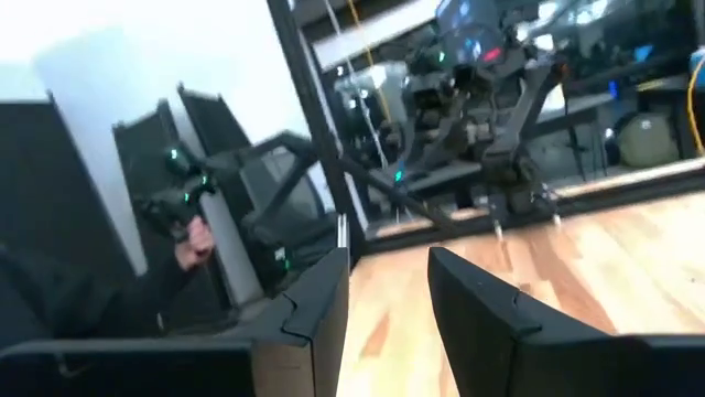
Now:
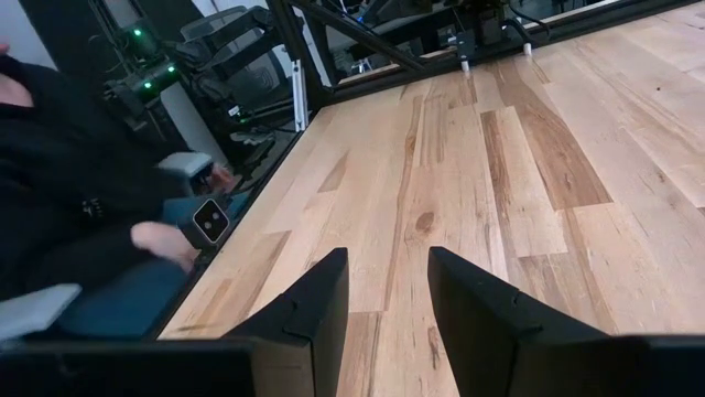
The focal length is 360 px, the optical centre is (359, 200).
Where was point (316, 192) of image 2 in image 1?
[358, 358]
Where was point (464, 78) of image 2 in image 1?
[497, 242]
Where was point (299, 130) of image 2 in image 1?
hidden
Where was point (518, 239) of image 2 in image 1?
out of view
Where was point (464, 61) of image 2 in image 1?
[497, 226]
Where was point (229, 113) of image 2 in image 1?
[275, 254]
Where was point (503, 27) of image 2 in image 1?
[532, 200]
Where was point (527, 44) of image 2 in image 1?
[555, 215]
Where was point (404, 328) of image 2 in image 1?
out of view
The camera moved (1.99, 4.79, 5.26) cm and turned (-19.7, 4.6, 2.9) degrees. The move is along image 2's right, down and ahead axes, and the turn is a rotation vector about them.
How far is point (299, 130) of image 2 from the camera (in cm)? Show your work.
Match in image 1: hidden, so can't triangulate
Depth ≈ 72.0 cm
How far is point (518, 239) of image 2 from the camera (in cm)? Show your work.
Match in image 1: out of view, so can't triangulate
Depth ≈ 29.0 cm
